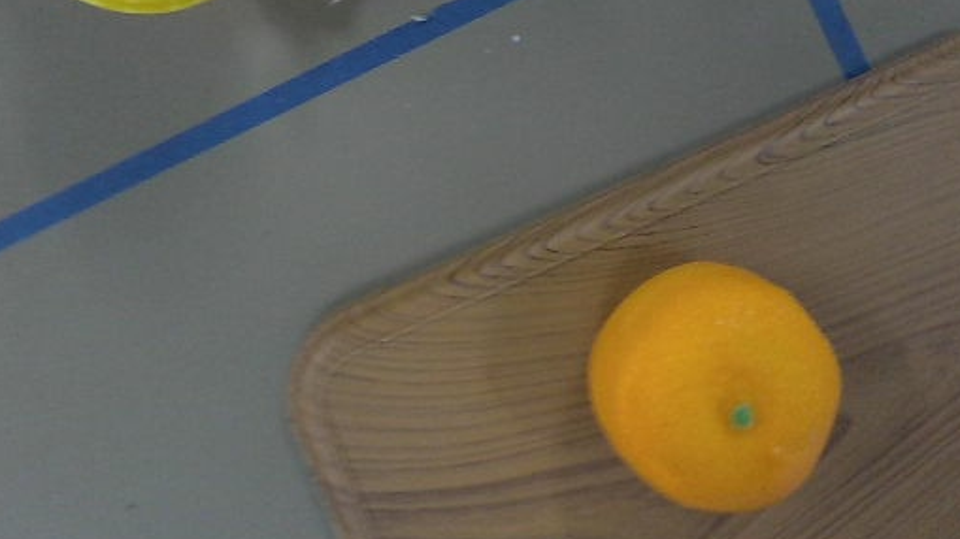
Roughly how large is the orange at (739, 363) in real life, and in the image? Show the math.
Physical span ~ 7.1 cm
Endpoints: (638, 472), (797, 301)
Span in the image = sqrt((797 - 638)**2 + (472 - 301)**2) = 233 px
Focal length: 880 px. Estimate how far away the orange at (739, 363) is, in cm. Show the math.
Depth = focal length * physical span / span in the image = 880 * 7.1 / 233 = 26.8 cm
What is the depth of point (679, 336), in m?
0.26
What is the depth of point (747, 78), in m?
0.32
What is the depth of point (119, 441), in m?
0.32
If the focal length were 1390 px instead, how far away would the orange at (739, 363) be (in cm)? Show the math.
Depth = focal length * physical span / span in the image = 1390 * 7.1 / 233 = 42.4 cm
